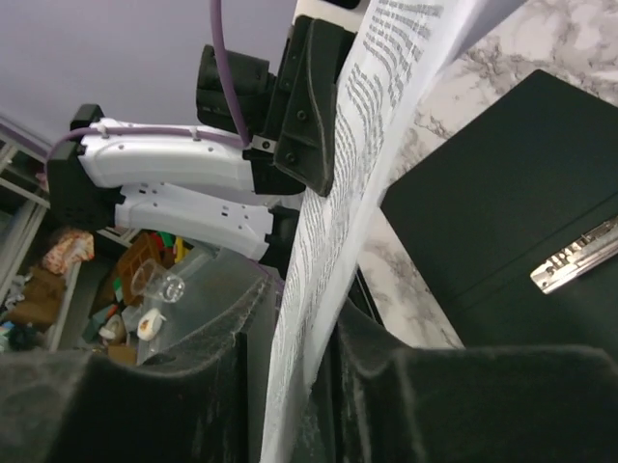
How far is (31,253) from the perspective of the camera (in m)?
2.288

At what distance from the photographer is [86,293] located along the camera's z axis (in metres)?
2.692

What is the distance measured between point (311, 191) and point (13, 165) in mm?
2679

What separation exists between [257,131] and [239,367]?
1.032 ft

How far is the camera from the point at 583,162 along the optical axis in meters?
0.444

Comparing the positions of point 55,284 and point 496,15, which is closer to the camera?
point 496,15

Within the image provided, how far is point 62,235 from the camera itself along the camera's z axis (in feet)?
7.939

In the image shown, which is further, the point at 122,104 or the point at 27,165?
the point at 27,165

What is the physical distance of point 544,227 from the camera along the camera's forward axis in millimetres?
438

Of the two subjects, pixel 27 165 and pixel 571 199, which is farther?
pixel 27 165

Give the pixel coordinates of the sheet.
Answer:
[352,183]

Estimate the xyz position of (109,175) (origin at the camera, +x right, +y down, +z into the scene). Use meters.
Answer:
(-0.219, -0.064, 0.406)

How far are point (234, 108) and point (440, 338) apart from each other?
349 millimetres

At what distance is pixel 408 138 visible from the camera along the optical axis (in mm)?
660

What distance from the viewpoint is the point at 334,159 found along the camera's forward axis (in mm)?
214

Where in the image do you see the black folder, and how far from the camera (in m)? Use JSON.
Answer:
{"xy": [501, 213], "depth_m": 0.480}

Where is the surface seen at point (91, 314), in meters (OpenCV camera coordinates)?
(-1.535, 0.562, 2.606)

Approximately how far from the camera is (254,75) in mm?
316

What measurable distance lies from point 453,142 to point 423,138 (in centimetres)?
6.0
